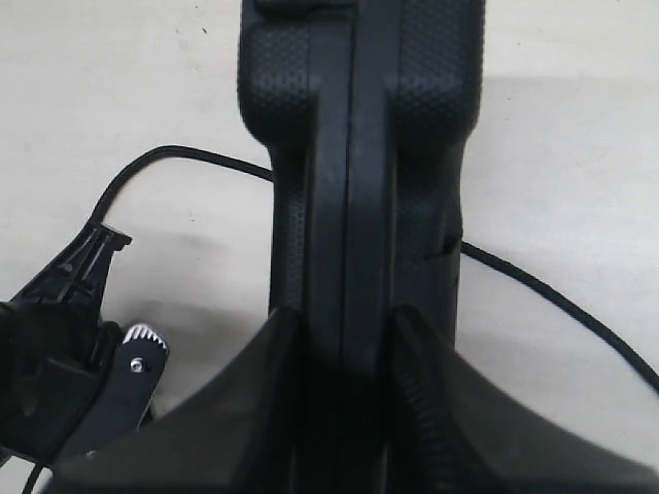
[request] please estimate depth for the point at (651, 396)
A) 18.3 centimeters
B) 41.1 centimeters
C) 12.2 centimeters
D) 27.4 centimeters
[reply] D
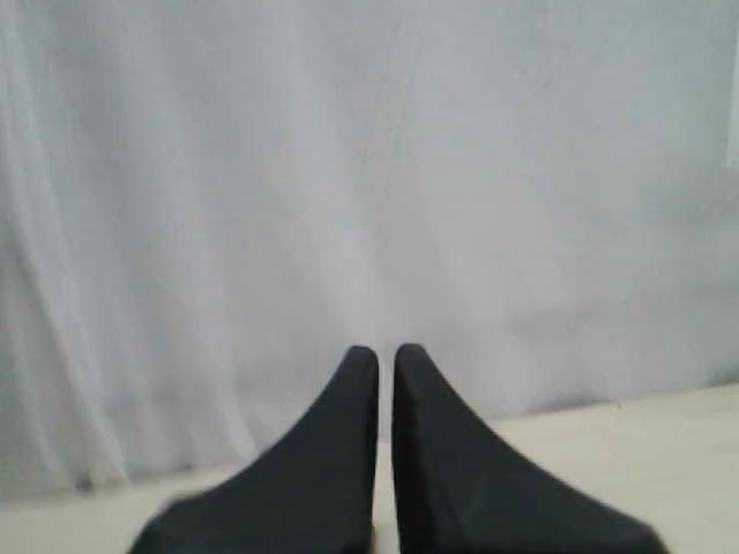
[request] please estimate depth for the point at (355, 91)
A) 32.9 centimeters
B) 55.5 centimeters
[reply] B
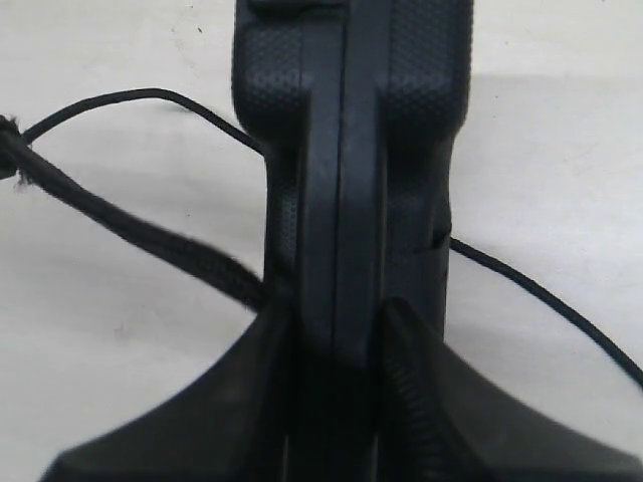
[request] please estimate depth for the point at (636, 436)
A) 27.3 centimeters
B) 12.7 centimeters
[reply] A
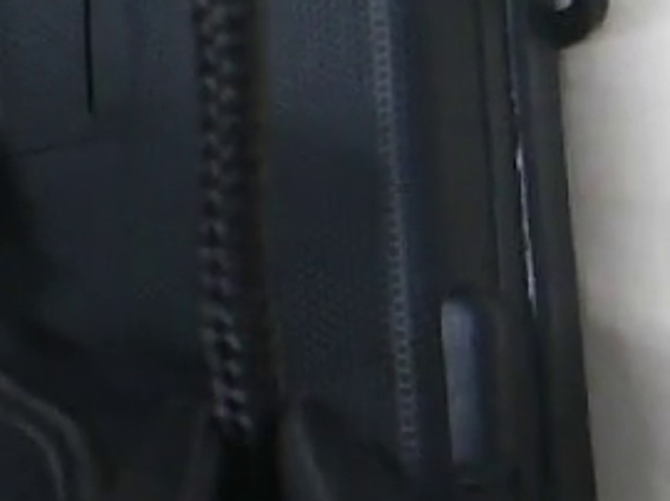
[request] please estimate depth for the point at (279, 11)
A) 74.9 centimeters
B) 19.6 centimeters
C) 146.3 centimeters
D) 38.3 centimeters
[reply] B
